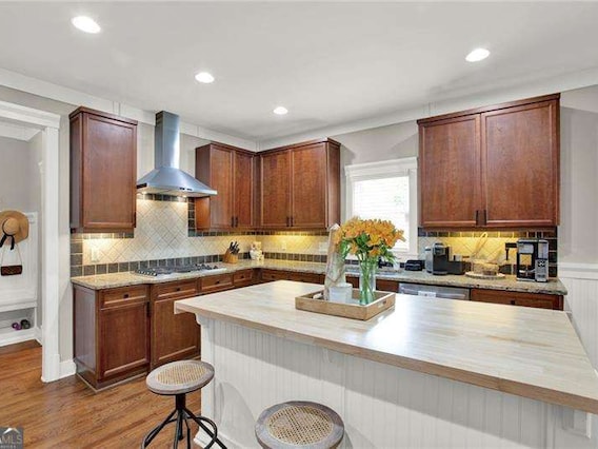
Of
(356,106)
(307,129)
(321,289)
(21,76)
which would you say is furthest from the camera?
(307,129)

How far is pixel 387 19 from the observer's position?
2.17 m

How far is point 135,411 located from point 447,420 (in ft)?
7.63

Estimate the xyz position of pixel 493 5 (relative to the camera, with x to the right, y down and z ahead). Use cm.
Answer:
(117, -131, 203)

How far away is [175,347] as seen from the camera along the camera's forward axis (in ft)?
11.2

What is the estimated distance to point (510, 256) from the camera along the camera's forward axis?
3.30 meters

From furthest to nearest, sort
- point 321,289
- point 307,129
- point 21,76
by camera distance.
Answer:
point 307,129 > point 21,76 > point 321,289

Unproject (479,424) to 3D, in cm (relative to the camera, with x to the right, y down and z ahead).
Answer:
(67, 74, 126)

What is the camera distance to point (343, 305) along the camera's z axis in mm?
1692

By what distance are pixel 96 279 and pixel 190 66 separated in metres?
2.12

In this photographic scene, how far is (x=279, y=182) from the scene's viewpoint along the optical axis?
4.59 m

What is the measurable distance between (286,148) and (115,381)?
3214mm

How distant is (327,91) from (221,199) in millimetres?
1939

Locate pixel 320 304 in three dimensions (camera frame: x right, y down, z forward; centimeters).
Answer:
(11, 42, 178)

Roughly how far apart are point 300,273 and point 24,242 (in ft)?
11.5

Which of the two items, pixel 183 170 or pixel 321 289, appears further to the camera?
pixel 183 170

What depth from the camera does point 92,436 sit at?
2.24 metres

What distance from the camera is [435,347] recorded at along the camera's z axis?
1.28 meters

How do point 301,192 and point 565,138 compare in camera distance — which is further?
point 301,192

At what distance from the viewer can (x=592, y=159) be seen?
298 cm

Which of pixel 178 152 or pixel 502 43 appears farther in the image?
pixel 178 152

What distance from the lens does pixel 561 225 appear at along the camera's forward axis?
10.1ft

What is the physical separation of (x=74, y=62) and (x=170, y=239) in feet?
6.87
